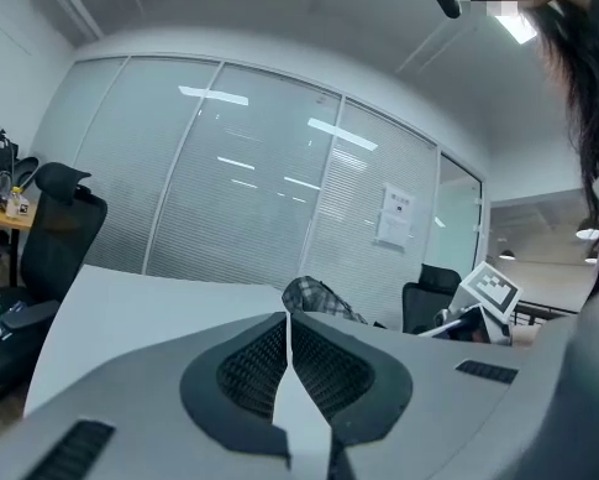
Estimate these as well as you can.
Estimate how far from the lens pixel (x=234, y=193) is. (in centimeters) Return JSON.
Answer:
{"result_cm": 117.5}
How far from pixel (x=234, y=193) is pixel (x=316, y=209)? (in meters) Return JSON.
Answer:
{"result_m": 0.582}
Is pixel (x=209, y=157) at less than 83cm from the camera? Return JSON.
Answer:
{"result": false}
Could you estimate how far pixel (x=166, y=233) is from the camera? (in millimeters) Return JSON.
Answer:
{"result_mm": 1090}
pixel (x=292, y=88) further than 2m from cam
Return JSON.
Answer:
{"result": false}
